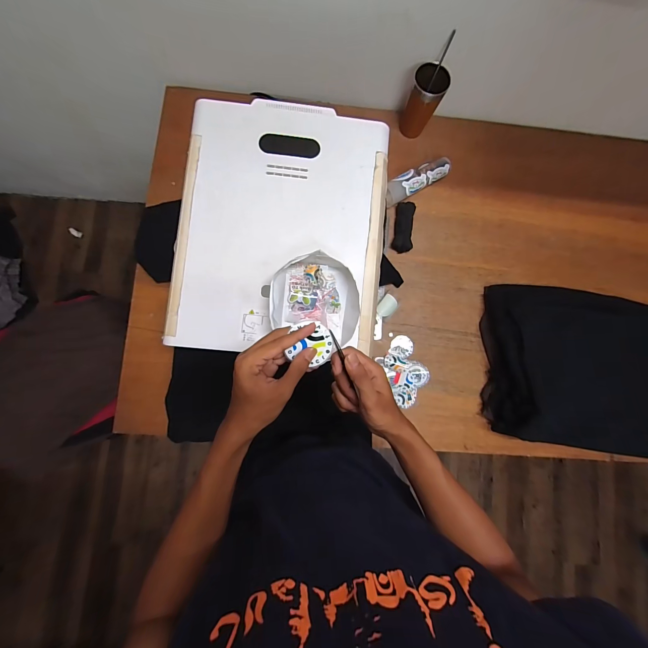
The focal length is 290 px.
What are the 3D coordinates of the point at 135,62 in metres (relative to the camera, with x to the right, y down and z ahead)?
(-0.924, -1.283, 1.443)

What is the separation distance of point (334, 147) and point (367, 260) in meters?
0.242

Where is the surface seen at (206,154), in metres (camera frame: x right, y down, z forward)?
(-0.234, -0.338, 0.586)

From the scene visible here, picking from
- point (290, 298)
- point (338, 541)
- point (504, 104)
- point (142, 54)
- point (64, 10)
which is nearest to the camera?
point (338, 541)

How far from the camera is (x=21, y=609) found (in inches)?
51.11

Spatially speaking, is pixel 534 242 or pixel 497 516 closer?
pixel 534 242

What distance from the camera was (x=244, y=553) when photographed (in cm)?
32.4

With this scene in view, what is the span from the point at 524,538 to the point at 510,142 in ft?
5.913

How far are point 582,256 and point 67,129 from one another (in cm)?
217.4

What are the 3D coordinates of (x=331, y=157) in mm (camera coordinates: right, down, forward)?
(15, -339, 598)

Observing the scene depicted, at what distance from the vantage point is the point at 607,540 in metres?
1.529

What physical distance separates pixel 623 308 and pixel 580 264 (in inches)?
6.04

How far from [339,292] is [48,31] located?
1.813 metres

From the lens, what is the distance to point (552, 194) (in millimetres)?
817

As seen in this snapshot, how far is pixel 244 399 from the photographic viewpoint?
1.098ft

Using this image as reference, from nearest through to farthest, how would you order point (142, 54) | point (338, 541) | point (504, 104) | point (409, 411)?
point (338, 541) → point (409, 411) → point (504, 104) → point (142, 54)

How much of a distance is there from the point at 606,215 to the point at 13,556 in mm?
2623

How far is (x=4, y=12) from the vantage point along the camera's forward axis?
1156mm

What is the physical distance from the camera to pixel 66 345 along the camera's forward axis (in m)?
0.887

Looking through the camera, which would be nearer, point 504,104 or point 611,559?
point 504,104

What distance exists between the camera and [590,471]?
1.516 meters

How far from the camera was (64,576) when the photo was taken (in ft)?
4.383

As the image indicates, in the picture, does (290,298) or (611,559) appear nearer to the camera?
(290,298)
